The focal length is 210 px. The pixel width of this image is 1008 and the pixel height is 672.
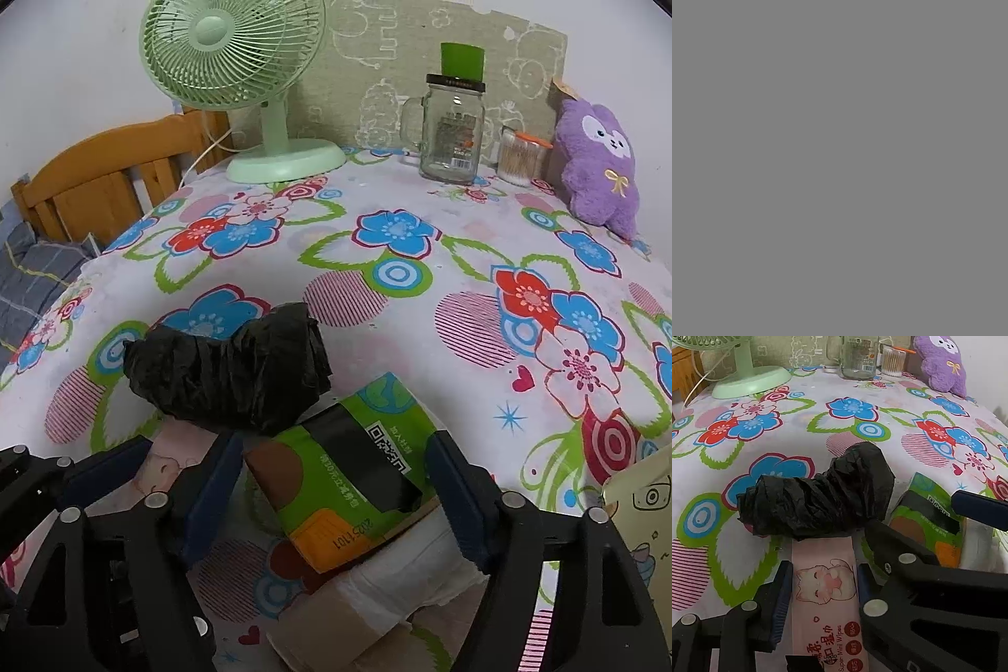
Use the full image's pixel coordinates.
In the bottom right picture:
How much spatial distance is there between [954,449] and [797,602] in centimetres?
24.7

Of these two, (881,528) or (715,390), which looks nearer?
(881,528)

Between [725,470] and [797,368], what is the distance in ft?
1.27

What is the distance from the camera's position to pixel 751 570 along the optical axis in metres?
0.12

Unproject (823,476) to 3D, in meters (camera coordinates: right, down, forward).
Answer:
(-0.011, -0.018, 0.137)

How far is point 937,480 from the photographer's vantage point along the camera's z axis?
0.621ft

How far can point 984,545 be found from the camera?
0.397 feet

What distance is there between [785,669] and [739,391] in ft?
1.34

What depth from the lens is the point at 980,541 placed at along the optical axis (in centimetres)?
12.2

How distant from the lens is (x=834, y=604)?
104 millimetres

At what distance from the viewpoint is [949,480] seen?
0.19 metres

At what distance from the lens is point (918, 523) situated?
0.396 feet

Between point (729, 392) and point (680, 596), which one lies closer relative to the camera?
point (680, 596)

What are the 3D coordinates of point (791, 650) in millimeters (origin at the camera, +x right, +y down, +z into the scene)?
(-26, 83, 93)

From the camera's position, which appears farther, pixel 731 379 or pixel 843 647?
pixel 731 379

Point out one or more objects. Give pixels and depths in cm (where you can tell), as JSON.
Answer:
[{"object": "glass jar mug", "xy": [859, 352]}, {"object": "crumpled black plastic bag", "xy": [821, 498], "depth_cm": 12.9}, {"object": "purple plush toy", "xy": [942, 358], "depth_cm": 35.9}, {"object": "cotton-swab container", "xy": [893, 360], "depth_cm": 40.2}]

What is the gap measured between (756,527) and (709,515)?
0.07 m

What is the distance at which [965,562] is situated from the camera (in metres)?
0.12
